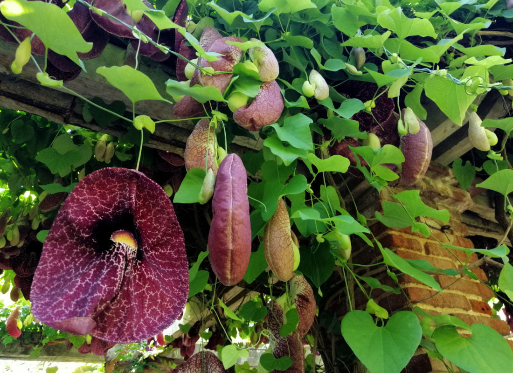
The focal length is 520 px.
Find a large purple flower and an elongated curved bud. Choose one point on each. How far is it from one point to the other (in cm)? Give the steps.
Large purple flower: at (113, 260), depth ≈ 57.2 cm
Elongated curved bud: at (230, 222), depth ≈ 52.9 cm
Difference across the image ≈ 13.7 cm
Depth difference = 57.2 - 52.9 = 4.3 cm
Straight-line distance = √(difference across the image² + depth difference²) = √(13.7² + 4.3²) = 14.4 cm
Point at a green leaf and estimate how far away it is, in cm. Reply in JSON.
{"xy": [131, 82], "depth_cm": 59.9}
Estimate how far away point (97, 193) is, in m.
0.559
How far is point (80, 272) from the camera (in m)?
0.550
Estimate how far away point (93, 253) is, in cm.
56.9
